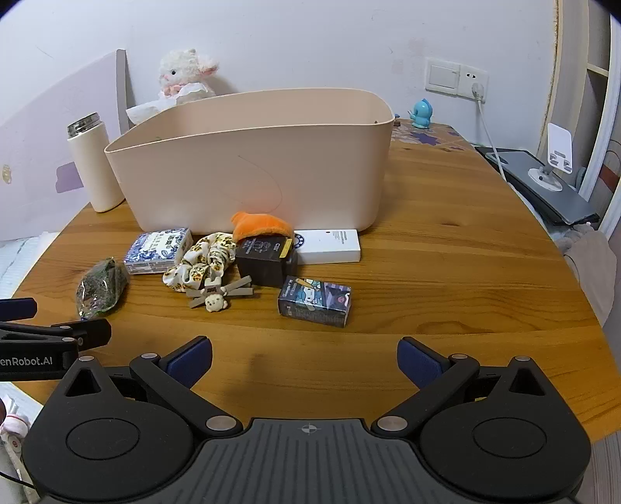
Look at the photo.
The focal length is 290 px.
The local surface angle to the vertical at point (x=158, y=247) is 88 deg.
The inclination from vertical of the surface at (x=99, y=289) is 55 deg.
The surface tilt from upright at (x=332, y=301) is 87 deg.
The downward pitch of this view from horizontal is 41 deg.
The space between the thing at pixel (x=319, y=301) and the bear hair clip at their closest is 0.026 m.
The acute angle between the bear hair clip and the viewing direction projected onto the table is 80 deg.
